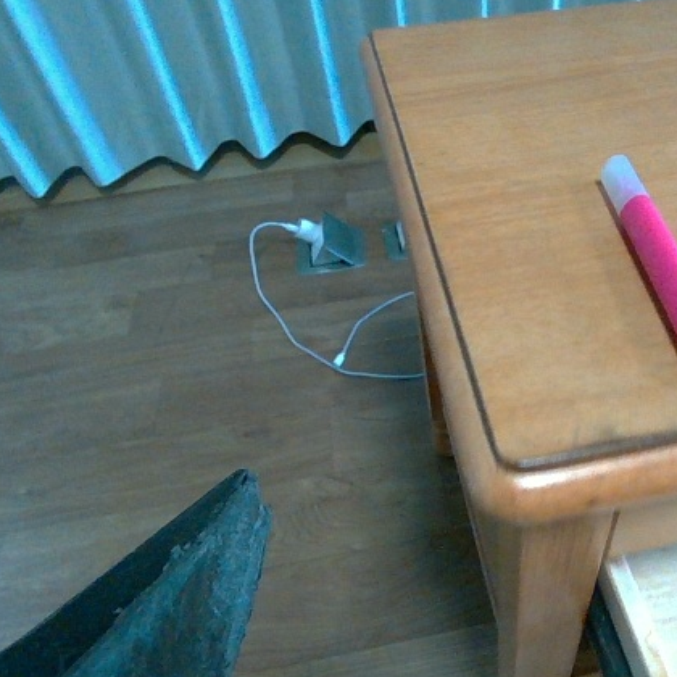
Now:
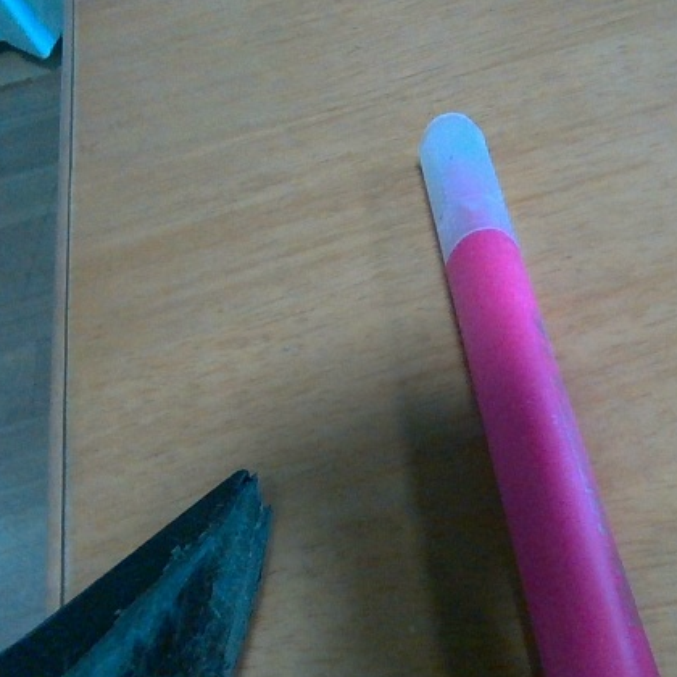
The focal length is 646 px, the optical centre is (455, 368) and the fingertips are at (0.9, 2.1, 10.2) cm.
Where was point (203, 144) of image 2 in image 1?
[481, 165]
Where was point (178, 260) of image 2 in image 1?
[481, 207]
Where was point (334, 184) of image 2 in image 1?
[554, 186]
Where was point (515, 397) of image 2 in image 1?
[658, 245]
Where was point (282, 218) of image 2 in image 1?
[529, 196]
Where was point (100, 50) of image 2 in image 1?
[416, 124]
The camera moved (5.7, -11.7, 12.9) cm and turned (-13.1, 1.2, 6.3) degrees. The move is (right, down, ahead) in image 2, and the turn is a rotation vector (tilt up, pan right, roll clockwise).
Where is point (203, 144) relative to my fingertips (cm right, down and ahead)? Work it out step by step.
Same point in image 1: (481, 165)
Lens distortion: small
With the camera's turn undone = (481, 165) rotated by (13.1, -1.2, -6.3) degrees = (436, -14)
Shift in x = 436 − 203 = 233 px
Pixels from centre = 436 − 455 = -19 px
Depth = (focal length × move right − pixels from centre × move ahead) / shift = (646 × 5.7 − (-19) × 12.9) / 233 = (3682.2 − (-245.1)) / 233 = 3927.3 / 233 = 16.9 cm
Right of the camera = (x − centre x) × depth / focal length = (203 − 455) × 16.9 / 646 = -6.6 cm
Down from the camera = (y − centre y) × depth / focal length = (144 − 368) × 16.9 / 646 = -5.9 cm
Offset = (right, down, depth) − fingertips = (-6.6, -5.9, 16.9) − (0.9, 2.1, 10.2) = (-7.5, -8.0, 6.7) cm
Between the fingers? no
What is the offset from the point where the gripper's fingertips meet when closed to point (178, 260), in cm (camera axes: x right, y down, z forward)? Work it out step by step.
Same point in image 1: (481, 207)
Lens distortion: small
With the camera's turn undone = (481, 207) rotated by (13.1, -1.2, -6.3) degrees = (441, 37)
Shift in x = 441 − 178 = 263 px
Pixels from centre = 441 − 455 = -14 px
Depth = (focal length × move right − pixels from centre × move ahead) / shift = (646 × 5.7 − (-14) × 12.9) / 263 = (3682.2 − (-180.6)) / 263 = 3862.8 / 263 = 14.7 cm
Right of the camera = (x − centre x) × depth / focal length = (178 − 455) × 14.7 / 646 = -6.3 cm
Down from the camera = (y − centre y) × depth / focal length = (260 − 368) × 14.7 / 646 = -2.5 cm
Offset = (right, down, depth) − fingertips = (-6.3, -2.5, 14.7) − (0.9, 2.1, 10.2) = (-7.2, -4.6, 4.5) cm
Between the fingers? no
